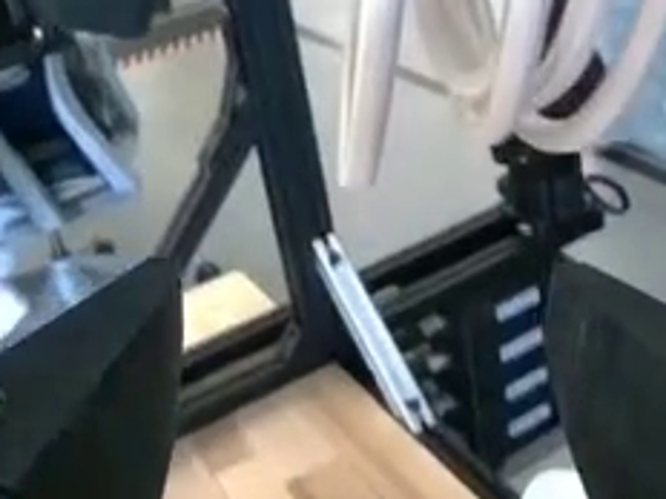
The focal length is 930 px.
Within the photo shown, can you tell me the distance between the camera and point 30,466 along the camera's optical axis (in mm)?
61

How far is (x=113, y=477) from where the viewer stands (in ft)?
0.25

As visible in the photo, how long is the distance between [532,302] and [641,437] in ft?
2.48

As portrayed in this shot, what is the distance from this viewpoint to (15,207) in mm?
2145

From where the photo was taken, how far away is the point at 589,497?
0.10 m

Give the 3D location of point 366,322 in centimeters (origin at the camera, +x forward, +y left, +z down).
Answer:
(70.1, -2.3, 5.3)

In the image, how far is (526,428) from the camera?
884mm

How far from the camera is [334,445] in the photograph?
0.68 m

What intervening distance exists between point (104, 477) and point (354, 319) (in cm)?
62.6

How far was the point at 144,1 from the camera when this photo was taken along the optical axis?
0.549 ft

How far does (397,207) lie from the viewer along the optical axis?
8.932 ft

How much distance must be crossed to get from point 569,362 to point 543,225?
2.436ft

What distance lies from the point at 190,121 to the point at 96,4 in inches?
127.56

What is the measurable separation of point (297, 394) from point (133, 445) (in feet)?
2.17

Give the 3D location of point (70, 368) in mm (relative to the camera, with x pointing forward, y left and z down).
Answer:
(76, 21, 10)

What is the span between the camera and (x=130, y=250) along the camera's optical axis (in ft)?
8.57

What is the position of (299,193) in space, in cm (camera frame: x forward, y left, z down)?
(68.0, 2.5, -4.2)
